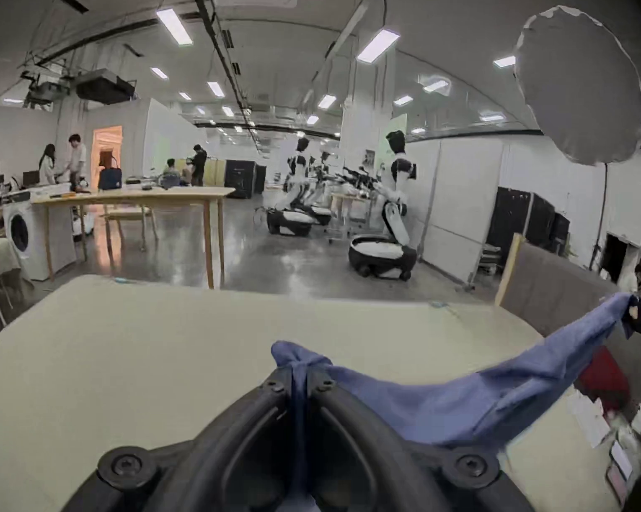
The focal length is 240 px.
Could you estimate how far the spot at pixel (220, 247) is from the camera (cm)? Its depth is about 205.1 centimetres.
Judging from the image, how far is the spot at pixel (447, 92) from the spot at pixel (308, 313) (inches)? Around 340.4 inches, point to point.
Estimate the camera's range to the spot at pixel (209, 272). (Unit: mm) Estimated at 1532 millimetres.
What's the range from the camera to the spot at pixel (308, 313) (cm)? That's 74.4 centimetres.
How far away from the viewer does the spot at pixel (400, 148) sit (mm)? That's 2230 millimetres.
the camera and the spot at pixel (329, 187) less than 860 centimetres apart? Yes
